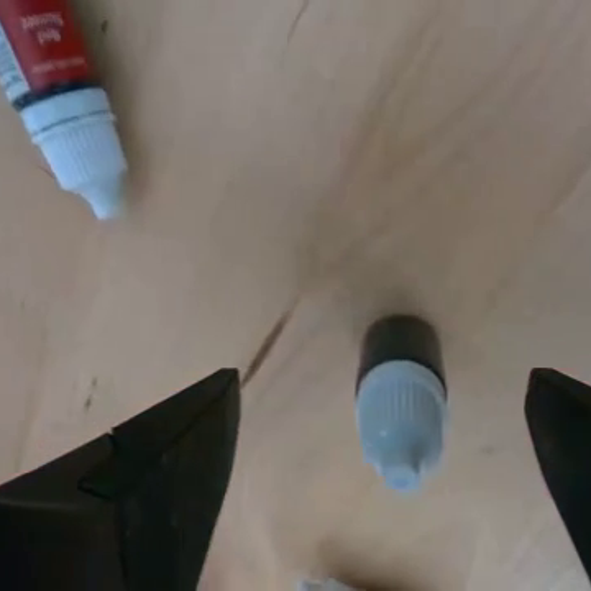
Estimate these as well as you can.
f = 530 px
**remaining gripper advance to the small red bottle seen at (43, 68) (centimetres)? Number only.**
1.3

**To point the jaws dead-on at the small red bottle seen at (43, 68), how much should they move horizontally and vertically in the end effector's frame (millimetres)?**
62 left, then 63 up

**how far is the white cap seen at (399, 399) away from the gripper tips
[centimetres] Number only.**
1.2

